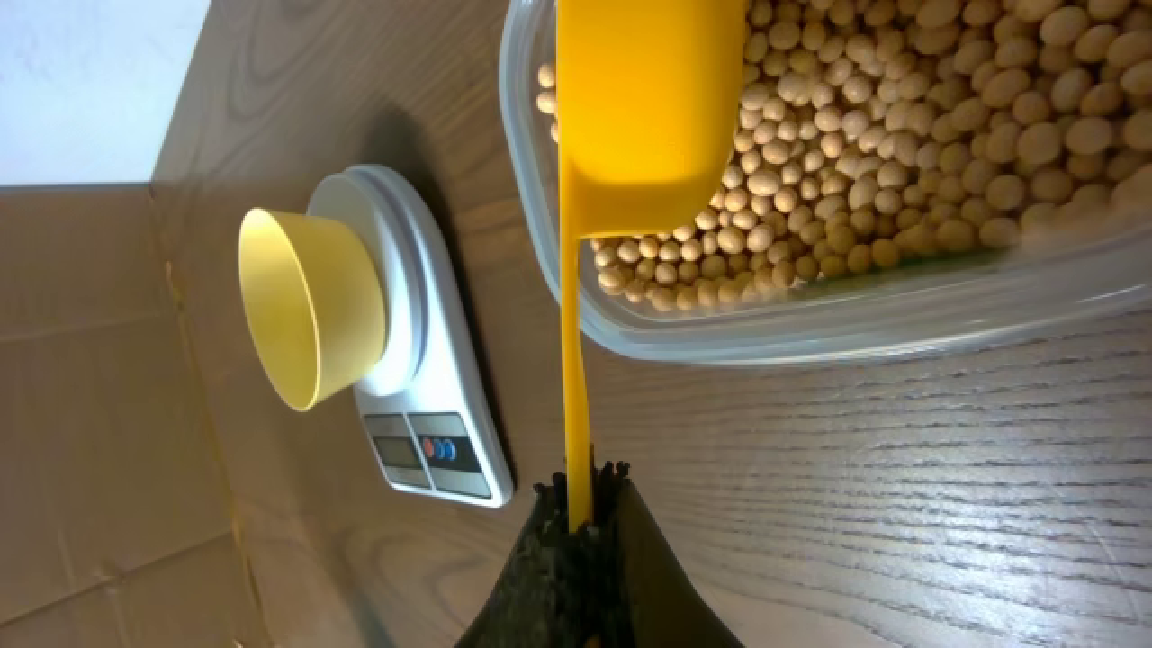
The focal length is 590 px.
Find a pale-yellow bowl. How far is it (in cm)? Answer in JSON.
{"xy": [310, 285], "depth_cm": 29.4}
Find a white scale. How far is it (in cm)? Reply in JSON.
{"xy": [422, 402], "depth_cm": 35.9}
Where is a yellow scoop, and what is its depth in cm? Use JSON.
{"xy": [638, 173], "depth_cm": 10.3}
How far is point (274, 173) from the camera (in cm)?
53.1
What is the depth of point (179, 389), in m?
0.950
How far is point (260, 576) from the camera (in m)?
0.934
